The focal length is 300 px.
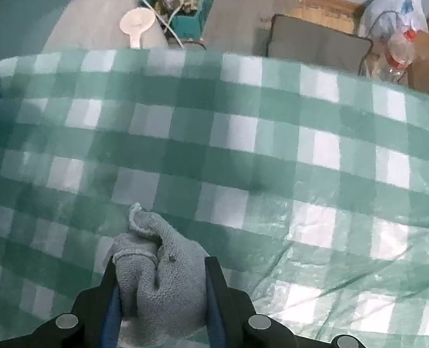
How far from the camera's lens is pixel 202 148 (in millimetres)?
234

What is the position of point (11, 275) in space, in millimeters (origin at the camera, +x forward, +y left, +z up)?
(218, 187, -95)

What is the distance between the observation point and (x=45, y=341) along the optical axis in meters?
0.057

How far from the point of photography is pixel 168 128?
0.791ft

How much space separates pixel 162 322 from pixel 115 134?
0.189 m

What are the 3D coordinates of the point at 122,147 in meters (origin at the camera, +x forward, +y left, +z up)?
(0.241, 0.076, 0.023)

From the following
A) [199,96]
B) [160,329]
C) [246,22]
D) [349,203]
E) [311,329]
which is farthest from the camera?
[246,22]

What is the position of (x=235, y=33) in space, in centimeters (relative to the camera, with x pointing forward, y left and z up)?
(110.4, -10.3, 56.3)

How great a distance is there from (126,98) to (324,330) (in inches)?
9.93

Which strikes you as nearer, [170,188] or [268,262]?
[268,262]

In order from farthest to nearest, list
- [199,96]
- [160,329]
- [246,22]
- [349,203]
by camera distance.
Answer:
[246,22], [199,96], [349,203], [160,329]

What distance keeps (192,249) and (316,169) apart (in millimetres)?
145

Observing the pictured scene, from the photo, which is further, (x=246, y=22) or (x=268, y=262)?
(x=246, y=22)

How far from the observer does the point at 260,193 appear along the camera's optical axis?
221 millimetres

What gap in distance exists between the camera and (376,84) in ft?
0.769

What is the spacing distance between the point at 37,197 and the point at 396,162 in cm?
31.8

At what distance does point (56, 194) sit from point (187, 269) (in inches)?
7.36

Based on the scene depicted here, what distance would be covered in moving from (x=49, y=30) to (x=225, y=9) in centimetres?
76.6

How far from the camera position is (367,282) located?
0.641 feet

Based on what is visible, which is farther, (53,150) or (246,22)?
(246,22)

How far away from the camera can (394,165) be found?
0.216 metres

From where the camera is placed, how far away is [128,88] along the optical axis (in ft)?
0.836

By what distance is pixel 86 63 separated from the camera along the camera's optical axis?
0.267 meters
